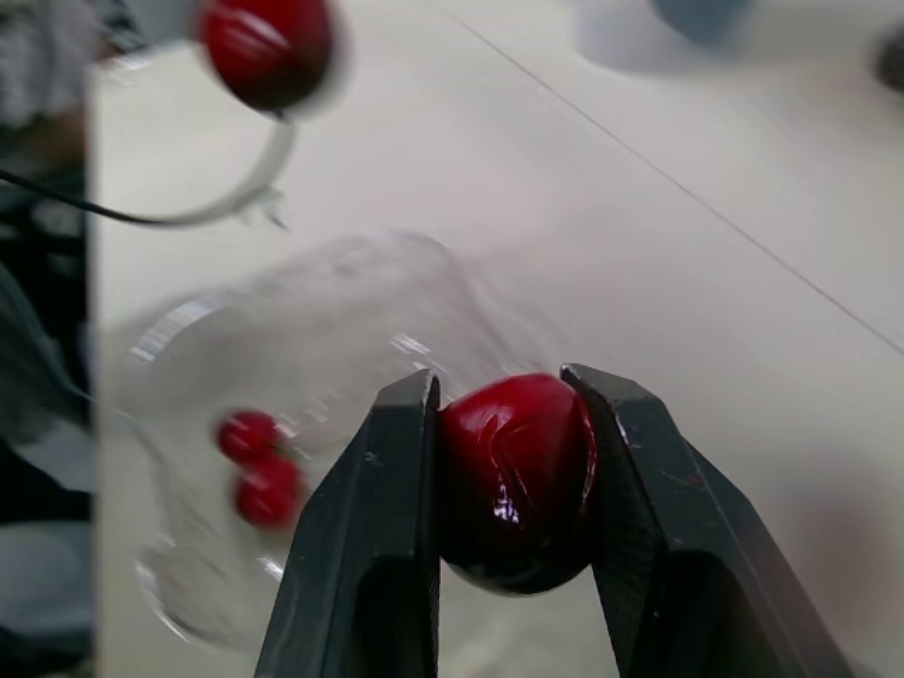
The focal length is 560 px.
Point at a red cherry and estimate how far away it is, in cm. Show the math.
Position in the image: (519, 445)
Edge pixels: (518, 376), (518, 592)
Size in pixels = 592 − 376 = 216 px
True size ≈ 3.0 cm
Depth = focal length × true size ÷ size in pixels = 560 × 3.0 ÷ 216 = 7.8 cm
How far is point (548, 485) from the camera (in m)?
0.074
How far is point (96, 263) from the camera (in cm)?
40.0
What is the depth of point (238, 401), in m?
0.298
